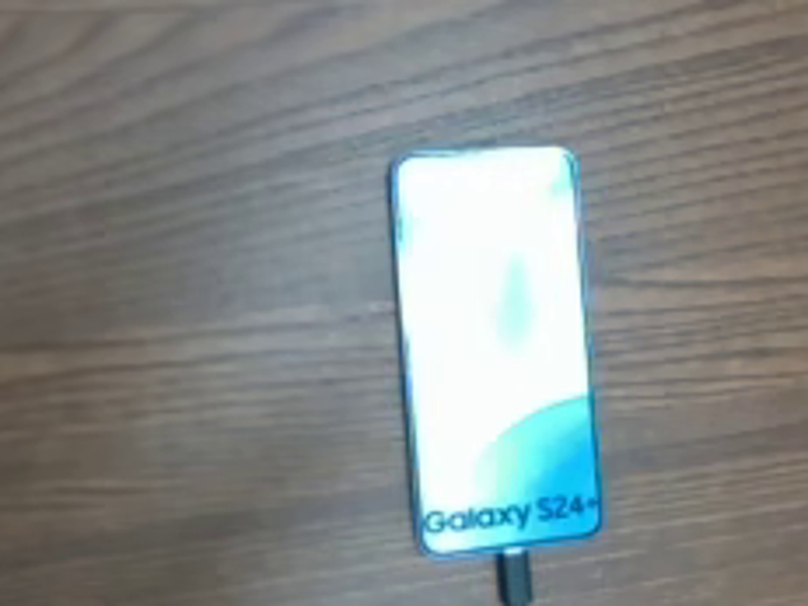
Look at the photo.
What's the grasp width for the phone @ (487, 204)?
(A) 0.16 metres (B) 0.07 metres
(B) 0.07 metres

